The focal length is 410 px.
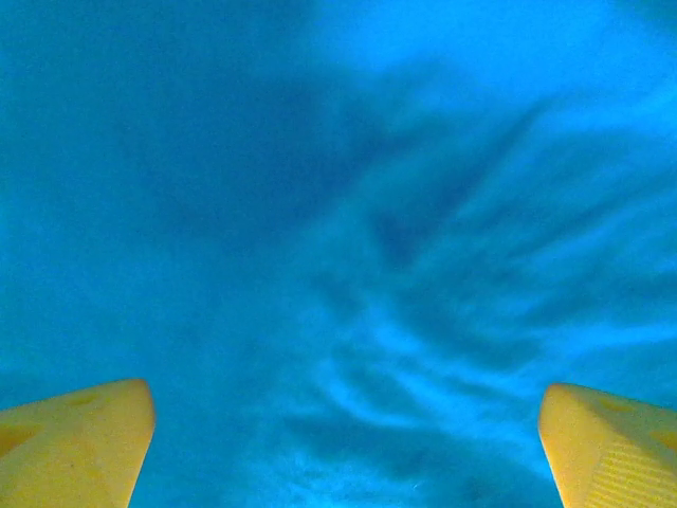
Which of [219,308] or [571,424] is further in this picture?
[219,308]

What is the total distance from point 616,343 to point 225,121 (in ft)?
0.516

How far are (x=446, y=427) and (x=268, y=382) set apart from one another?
0.228ft

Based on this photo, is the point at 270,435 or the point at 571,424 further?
the point at 270,435

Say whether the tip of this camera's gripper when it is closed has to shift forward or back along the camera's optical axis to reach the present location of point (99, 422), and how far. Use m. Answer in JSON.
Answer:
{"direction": "back", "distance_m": 0.017}

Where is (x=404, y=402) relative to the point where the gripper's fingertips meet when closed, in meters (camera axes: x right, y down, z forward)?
(0.023, 0.021, 0.058)

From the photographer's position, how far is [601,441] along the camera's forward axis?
2.85 inches

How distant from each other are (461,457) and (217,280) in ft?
0.372

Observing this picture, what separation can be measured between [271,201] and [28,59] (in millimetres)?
125

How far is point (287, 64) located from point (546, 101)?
0.291 feet

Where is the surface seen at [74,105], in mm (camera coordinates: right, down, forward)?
(-110, -62, 170)

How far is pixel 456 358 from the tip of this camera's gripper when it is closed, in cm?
6.6

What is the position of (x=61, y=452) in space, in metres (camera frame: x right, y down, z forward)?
(-0.045, 0.032, 0.066)

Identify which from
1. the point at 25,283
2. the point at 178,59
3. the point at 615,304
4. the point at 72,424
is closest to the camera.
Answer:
the point at 72,424

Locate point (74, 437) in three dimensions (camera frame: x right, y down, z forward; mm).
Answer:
(-45, 31, 69)

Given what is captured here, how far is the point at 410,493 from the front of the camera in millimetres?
154

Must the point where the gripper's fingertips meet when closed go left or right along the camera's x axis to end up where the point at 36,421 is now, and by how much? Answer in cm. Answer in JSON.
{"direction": "left", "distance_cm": 5.4}

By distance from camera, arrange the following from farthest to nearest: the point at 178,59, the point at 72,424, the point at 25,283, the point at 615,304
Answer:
1. the point at 25,283
2. the point at 178,59
3. the point at 615,304
4. the point at 72,424

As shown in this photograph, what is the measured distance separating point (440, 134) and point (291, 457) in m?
0.135

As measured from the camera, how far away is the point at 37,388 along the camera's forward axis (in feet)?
0.627

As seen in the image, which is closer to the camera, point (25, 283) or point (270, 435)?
point (270, 435)

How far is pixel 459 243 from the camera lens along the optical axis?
0.141 m

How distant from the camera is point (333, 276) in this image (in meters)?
0.152

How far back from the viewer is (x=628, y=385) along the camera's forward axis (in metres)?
0.134

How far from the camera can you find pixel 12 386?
194 mm

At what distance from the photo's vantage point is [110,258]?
17.4 centimetres

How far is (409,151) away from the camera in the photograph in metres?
0.142
